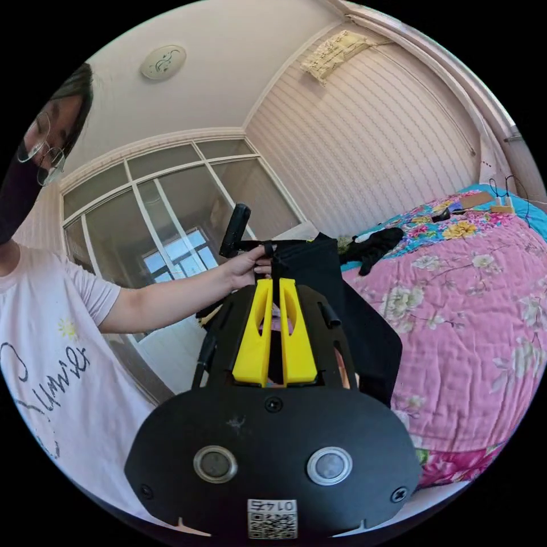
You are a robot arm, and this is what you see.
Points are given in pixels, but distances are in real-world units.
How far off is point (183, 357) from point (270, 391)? About 167 cm
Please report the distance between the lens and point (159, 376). About 113 cm
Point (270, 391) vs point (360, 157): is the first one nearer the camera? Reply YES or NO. YES
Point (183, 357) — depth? About 130 cm
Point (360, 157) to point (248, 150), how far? About 182 cm
